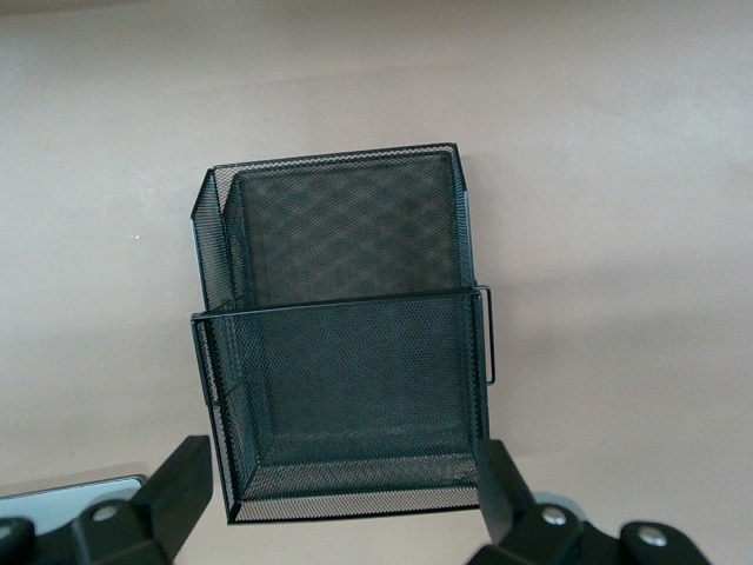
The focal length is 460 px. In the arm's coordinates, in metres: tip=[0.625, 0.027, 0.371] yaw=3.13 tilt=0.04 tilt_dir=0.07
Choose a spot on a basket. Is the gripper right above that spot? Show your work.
Basket: pixel (338, 334)
Spot straight below the gripper: (381, 296)
Error right in the image ~ -0.051 m
Error up in the image ~ -0.045 m
Image right, in the arm's axes = (cos(yaw), sin(yaw)) = (cos(3.13), sin(3.13)) = (-1.000, 0.012)
Image up, in the arm's axes = (-sin(yaw), cos(yaw)) = (-0.012, -1.000)
Move = error right * image right + error up * image up = -0.051 * (-1.000, 0.012) + (-0.045) * (-0.012, -1.000) = (0.052, 0.044) m
Target = tip + move = (0.625, 0.027) + (0.052, 0.044) = (0.677, 0.071) m
Distance to move = sqrt(0.052**2 + 0.044**2) = 0.068 m
Lined up (within 0.02 m)? 0.068 >= 0.02, so no
